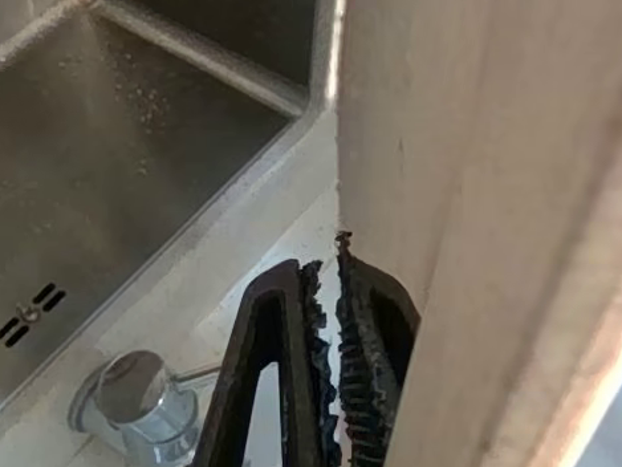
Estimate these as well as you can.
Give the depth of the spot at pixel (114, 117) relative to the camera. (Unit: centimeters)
60.3 centimetres
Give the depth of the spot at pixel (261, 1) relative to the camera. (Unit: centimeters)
58.8 centimetres
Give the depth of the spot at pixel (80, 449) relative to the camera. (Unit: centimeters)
52.3 centimetres
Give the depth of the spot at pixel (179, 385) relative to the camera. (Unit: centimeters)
45.6 centimetres
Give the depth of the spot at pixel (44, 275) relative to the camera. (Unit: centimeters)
52.2 centimetres
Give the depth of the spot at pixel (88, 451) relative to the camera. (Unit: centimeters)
52.5 centimetres
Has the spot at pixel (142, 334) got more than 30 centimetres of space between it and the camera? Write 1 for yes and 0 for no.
1
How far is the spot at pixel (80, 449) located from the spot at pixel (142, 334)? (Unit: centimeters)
8.3 centimetres
